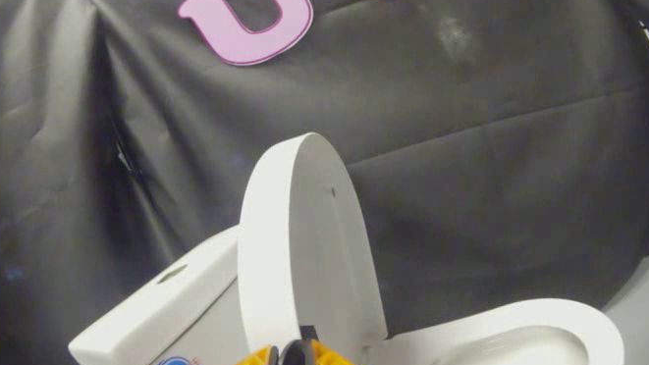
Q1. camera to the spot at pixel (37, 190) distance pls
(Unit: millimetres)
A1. 416 mm

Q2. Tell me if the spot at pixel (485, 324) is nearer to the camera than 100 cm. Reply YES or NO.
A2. YES

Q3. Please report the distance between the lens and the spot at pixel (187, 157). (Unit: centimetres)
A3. 73.7 cm

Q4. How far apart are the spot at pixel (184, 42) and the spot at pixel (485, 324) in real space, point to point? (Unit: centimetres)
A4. 97.3 cm

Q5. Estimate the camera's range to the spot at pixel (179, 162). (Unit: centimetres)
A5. 71.2 cm

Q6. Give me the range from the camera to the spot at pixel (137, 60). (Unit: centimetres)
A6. 70.4 cm

